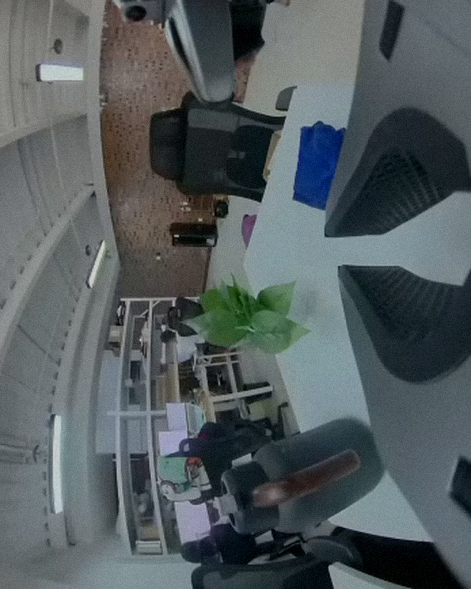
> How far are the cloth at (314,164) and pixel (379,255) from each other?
My estimate is 217 mm.
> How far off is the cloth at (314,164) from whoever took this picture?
Roughly 329 mm from the viewpoint.
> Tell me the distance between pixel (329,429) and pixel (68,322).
My estimate is 4031 mm.
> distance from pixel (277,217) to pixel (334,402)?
436 mm or so.
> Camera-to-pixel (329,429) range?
Around 286 mm.
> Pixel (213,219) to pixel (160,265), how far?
Roughly 1894 mm in a straight line.
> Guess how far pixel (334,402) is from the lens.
Close to 348 mm.
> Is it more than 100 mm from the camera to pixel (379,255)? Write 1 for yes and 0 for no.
1
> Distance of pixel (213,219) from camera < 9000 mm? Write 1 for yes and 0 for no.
1
